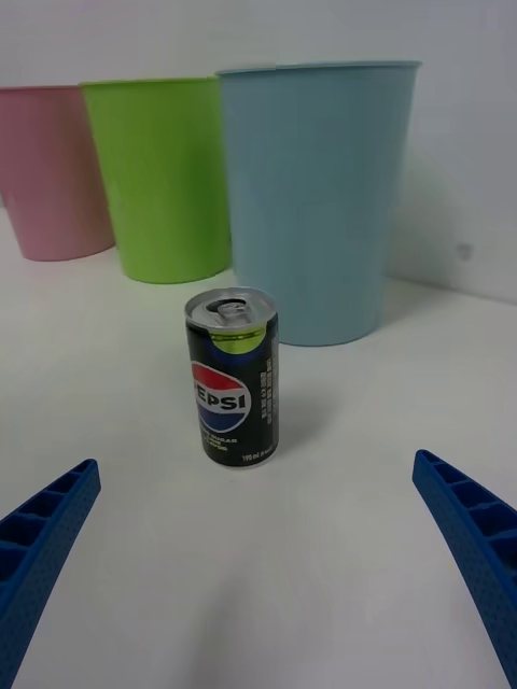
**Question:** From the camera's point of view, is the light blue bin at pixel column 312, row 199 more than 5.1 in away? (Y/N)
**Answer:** Y

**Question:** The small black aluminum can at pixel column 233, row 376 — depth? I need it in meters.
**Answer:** It's 0.233 m away.

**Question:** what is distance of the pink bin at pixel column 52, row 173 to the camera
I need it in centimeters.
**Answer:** Roughly 56.3 cm.

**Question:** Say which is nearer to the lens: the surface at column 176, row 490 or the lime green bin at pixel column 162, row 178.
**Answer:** the surface at column 176, row 490

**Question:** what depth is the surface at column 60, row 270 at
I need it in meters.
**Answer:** Close to 0.587 m.

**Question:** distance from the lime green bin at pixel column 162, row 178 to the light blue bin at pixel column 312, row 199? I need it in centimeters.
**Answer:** Roughly 21.7 cm in a straight line.

